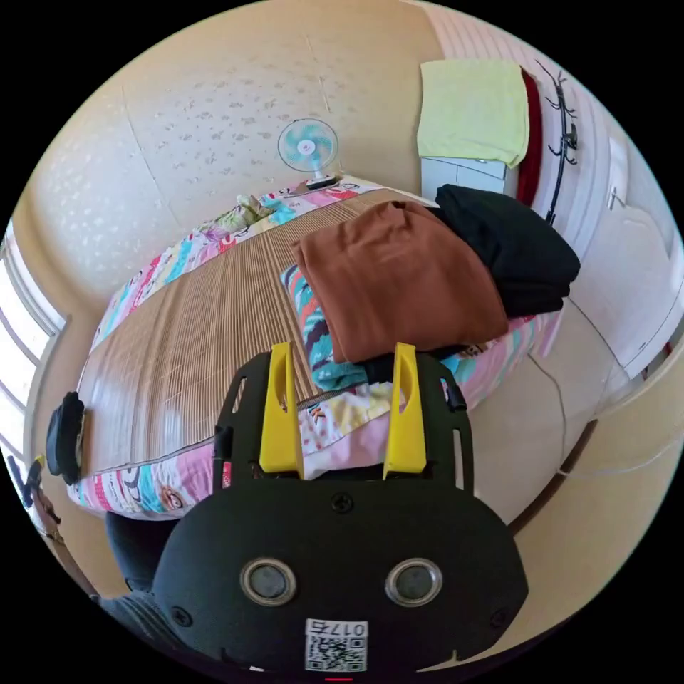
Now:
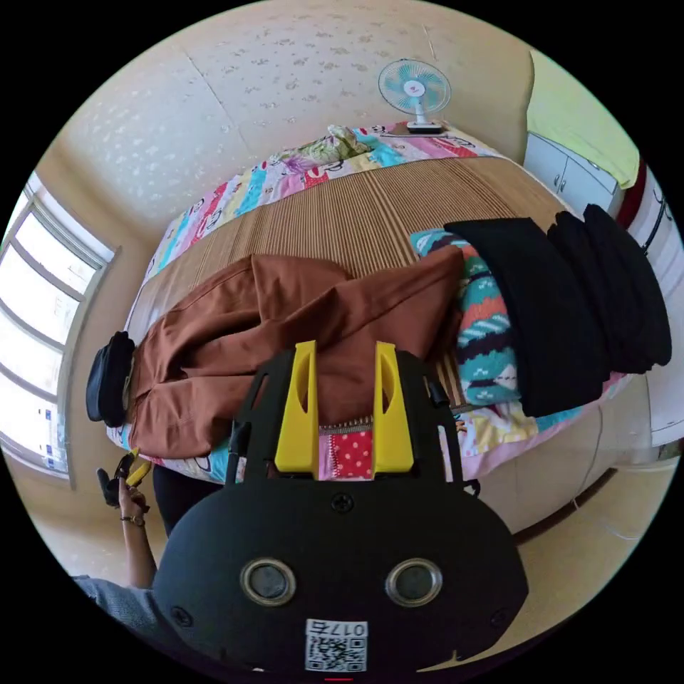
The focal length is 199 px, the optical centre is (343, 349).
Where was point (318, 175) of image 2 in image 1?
[229, 242]
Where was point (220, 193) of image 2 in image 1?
[155, 265]
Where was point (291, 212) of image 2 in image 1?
[205, 276]
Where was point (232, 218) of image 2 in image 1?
[161, 286]
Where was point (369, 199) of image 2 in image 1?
[260, 255]
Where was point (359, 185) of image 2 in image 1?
[256, 244]
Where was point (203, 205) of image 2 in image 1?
[141, 277]
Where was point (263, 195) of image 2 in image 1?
[186, 264]
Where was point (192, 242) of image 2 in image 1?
[130, 310]
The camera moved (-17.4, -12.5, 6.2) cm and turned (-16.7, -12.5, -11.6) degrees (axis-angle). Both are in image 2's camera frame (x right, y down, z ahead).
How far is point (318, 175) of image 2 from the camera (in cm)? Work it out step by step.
Same point in image 1: (229, 242)
Lens distortion: too large to triangulate
Depth by eye ≈ 76.1 cm
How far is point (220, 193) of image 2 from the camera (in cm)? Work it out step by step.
Same point in image 1: (155, 265)
Lens distortion: too large to triangulate
Depth by eye ≈ 109.7 cm
